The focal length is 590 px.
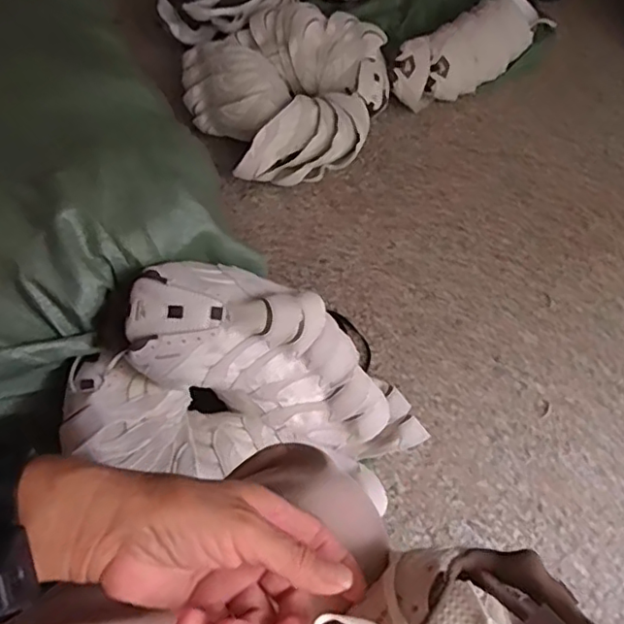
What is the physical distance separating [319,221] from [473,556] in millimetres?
795

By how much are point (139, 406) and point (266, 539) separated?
450 mm

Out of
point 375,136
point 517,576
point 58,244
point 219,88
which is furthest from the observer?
point 375,136

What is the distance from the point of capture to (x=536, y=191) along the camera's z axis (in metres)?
1.141

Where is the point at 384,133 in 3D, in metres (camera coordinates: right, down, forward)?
(0.151, -0.370, 1.217)

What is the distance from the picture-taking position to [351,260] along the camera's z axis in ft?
3.358

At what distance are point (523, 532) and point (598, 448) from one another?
0.580 feet

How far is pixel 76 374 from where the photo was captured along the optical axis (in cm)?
70.6

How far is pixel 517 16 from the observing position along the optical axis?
131.2 cm

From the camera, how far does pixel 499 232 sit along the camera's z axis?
3.537 feet

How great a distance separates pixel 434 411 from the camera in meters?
0.871

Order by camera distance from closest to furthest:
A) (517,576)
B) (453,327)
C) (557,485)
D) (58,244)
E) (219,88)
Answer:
(517,576) → (58,244) → (557,485) → (453,327) → (219,88)

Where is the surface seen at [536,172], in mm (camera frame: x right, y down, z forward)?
(445, -278, 1170)

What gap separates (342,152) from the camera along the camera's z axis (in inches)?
42.69

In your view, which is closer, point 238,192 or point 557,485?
point 557,485

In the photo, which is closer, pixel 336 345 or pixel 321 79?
pixel 336 345

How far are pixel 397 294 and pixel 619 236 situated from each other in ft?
1.482

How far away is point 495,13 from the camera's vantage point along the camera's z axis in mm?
1265

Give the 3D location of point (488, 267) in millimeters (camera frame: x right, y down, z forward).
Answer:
(309, -78, 1029)

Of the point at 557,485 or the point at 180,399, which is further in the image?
the point at 557,485

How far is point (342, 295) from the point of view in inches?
38.63

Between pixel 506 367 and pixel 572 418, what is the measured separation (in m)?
0.118

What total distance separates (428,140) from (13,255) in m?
0.861
